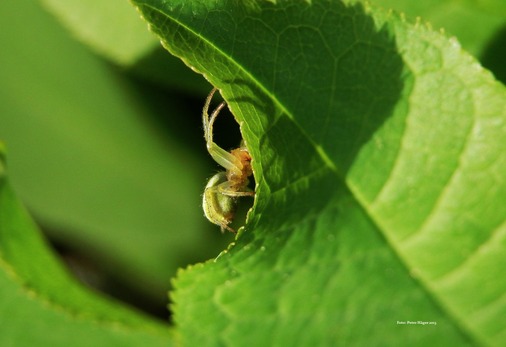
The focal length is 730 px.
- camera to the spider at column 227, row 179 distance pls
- About 6.2cm.
